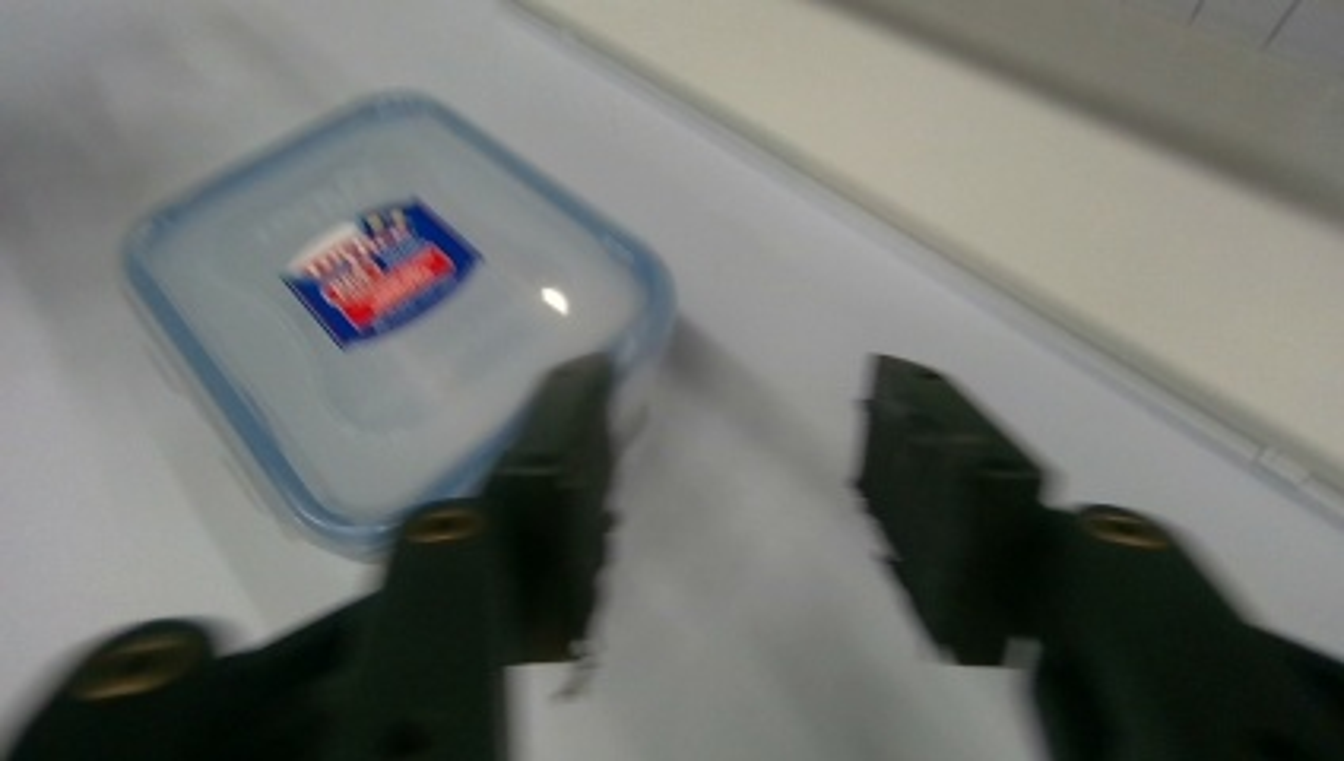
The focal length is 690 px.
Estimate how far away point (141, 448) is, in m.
0.193
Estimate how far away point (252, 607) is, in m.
0.166
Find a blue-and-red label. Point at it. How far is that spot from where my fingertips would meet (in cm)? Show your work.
Where the fingertips would meet: pixel (725, 420), depth ≈ 11.2 cm
Blue-and-red label: pixel (378, 271), depth ≈ 15.4 cm
Ahead = object depth - fingertip depth = 15.4 - 11.2 = 4.2 cm
Right of the fingertips ≈ -7.4 cm
Down from the fingertips ≈ -3.1 cm
Distance = √(ahead² + right² + down²) = √(4.2² + (-7.4)² + (-3.1)²) = 9.1 cm
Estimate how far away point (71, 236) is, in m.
0.243
